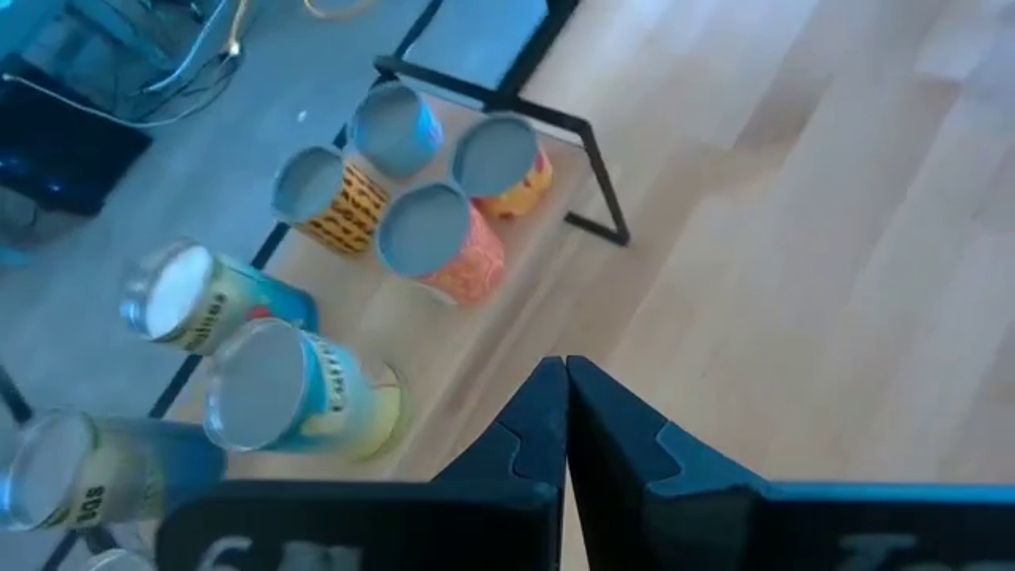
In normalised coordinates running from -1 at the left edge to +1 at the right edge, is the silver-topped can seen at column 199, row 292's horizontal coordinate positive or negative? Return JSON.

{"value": "negative"}

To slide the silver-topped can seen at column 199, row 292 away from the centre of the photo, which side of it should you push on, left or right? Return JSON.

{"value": "right"}

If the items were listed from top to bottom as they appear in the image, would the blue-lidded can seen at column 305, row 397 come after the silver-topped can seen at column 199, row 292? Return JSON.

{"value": "yes"}

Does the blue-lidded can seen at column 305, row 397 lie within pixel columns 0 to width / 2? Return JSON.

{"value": "yes"}

